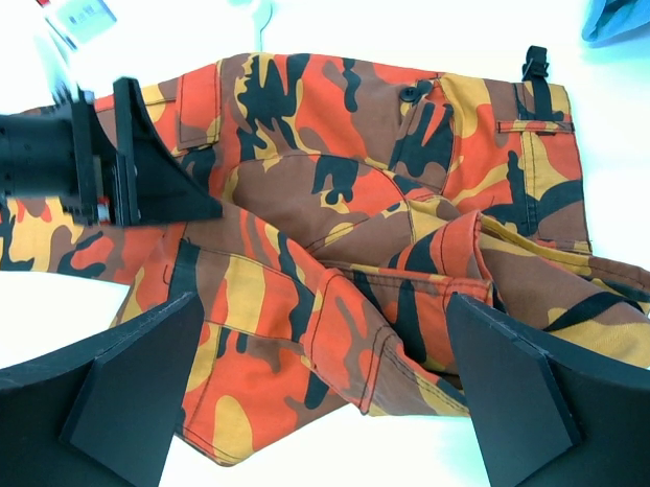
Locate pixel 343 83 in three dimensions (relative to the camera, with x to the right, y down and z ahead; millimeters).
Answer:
(18, -158, 407)

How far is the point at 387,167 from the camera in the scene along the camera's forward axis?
39.2cm

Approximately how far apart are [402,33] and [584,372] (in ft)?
1.421

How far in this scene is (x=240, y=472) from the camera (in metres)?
0.369

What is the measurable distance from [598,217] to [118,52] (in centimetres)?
57.1

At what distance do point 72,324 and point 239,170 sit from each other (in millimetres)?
252

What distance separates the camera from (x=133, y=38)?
0.521 meters

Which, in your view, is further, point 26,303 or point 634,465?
point 26,303

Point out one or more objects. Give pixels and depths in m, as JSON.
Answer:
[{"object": "trousers", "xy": [388, 226], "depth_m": 0.312}]

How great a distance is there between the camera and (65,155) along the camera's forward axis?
0.926ft

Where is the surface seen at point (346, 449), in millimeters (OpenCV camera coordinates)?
(19, 178, 353)

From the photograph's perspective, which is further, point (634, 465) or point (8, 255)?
point (8, 255)

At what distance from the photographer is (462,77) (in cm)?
39.1

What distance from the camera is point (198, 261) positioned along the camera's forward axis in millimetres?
376

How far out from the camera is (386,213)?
1.045ft

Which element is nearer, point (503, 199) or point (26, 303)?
point (503, 199)

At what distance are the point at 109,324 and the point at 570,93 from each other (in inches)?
20.16

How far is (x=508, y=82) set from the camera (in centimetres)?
38.1
